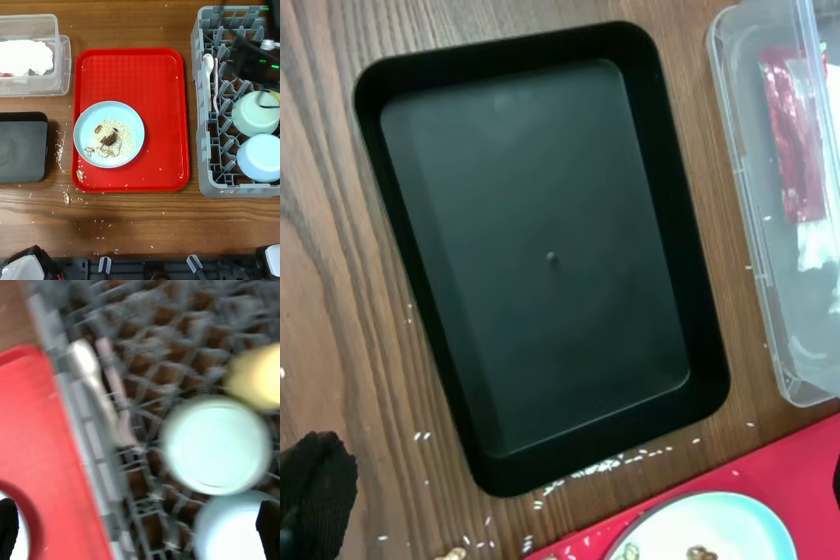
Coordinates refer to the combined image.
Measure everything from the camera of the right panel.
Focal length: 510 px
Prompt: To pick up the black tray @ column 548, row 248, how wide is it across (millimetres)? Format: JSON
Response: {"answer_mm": 196}

